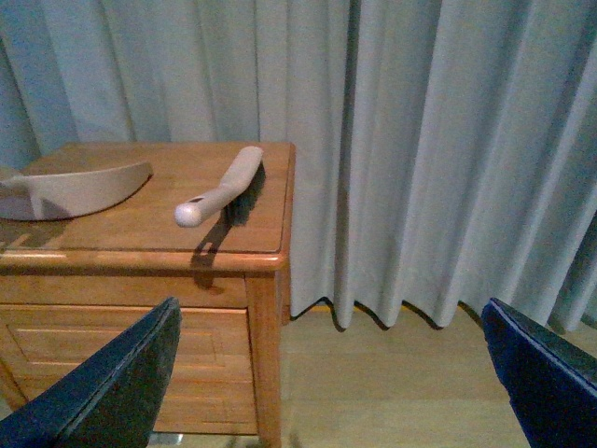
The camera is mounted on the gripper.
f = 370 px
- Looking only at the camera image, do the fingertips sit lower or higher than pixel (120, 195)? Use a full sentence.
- The fingertips are lower in the camera image.
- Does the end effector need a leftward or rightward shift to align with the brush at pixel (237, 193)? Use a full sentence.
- To grasp the brush at pixel (237, 193), the jaws have to slide left.
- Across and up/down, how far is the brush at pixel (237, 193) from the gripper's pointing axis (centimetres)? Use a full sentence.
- To line the gripper up with the brush at pixel (237, 193) in its own frame, it should move 8.5 cm left and 12.2 cm down.
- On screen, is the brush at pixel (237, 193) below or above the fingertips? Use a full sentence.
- The brush at pixel (237, 193) appears above the fingertips in the photo.
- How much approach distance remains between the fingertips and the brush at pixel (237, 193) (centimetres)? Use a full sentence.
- The forward distance from the fingertips along the tool axis to the brush at pixel (237, 193) is 34.1 cm.
